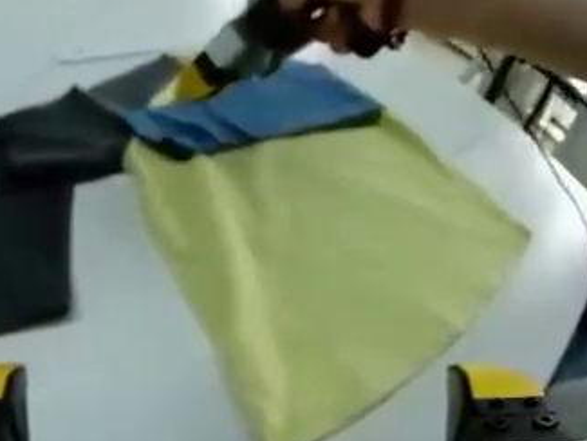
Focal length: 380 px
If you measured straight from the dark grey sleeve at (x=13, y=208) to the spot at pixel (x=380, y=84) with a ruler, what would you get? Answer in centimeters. 51.9 centimeters
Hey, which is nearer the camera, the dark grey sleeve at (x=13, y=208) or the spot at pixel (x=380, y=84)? the dark grey sleeve at (x=13, y=208)
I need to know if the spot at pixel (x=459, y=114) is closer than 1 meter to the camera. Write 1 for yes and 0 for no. 1
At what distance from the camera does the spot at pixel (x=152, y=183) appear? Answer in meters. 0.278 meters
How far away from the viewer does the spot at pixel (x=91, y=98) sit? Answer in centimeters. 32.7 centimeters
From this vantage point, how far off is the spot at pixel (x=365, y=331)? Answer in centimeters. 24.2 centimeters
